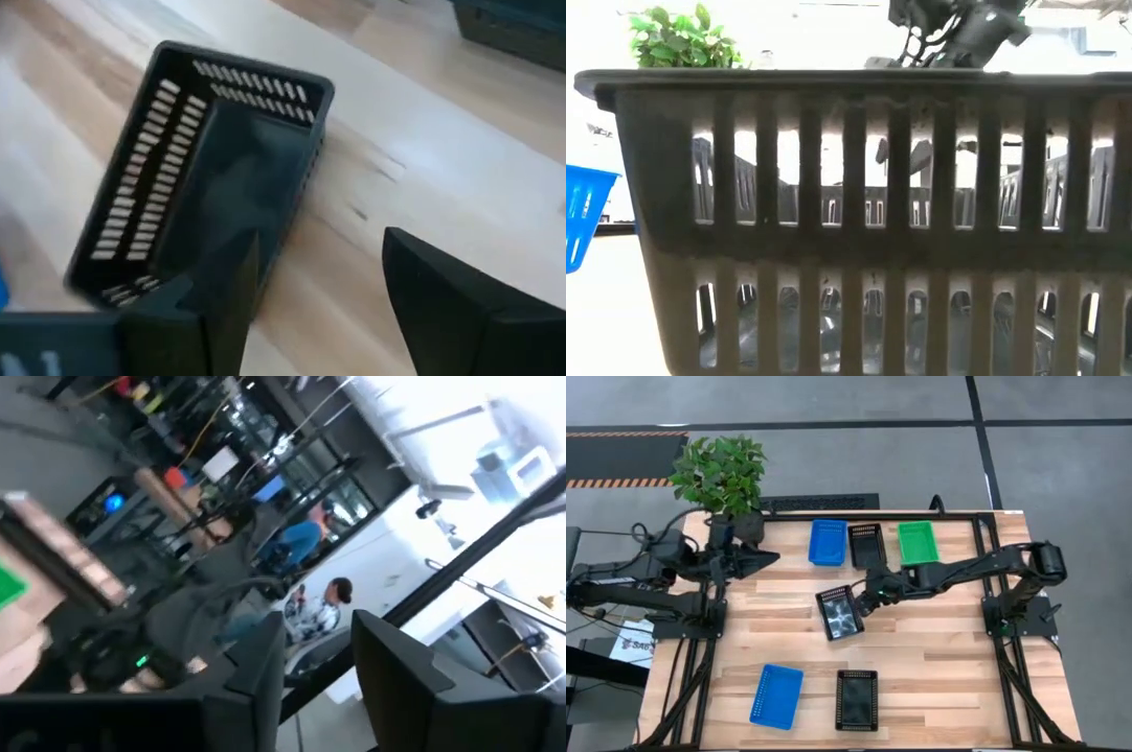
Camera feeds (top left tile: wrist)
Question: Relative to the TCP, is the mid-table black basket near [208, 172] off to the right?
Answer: No

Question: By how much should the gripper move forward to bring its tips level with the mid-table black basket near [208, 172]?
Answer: Approximately 14.9 centimeters

